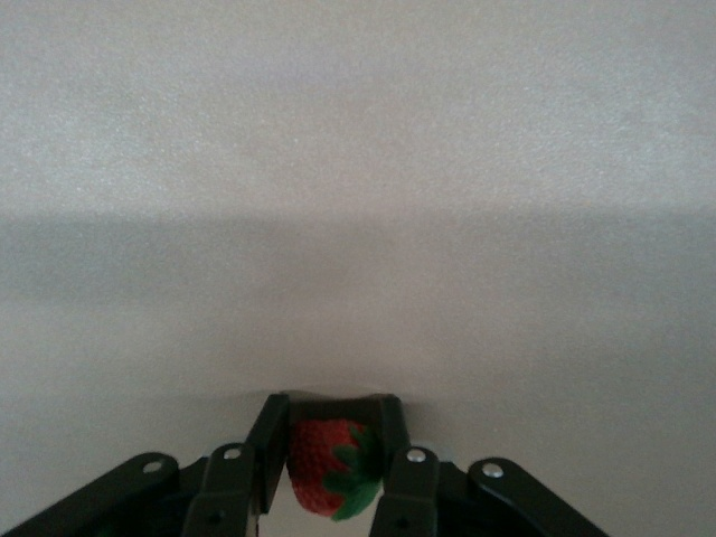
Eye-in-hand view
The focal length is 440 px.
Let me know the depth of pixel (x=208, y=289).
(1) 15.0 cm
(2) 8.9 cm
(1)
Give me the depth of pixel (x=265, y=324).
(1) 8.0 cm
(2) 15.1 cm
(2)
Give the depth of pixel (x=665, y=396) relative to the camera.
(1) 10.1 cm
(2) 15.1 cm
(2)
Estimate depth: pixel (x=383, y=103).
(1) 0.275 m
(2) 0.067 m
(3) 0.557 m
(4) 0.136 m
(4)
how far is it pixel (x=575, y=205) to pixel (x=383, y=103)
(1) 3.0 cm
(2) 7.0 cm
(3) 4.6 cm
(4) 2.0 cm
(2)
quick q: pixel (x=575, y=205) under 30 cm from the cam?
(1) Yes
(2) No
(1)
